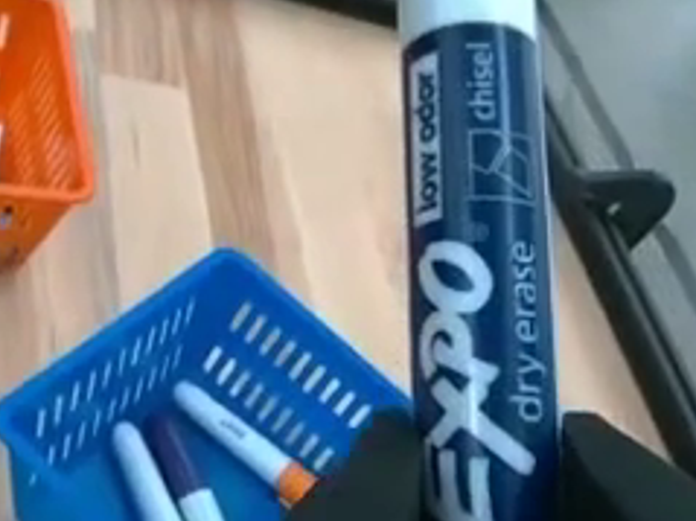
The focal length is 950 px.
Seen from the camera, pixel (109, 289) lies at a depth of 38 cm.
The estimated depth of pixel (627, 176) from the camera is 55 cm.
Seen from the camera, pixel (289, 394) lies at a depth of 35 cm.
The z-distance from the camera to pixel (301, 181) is 47 cm.
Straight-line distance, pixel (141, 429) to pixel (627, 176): 34 cm.
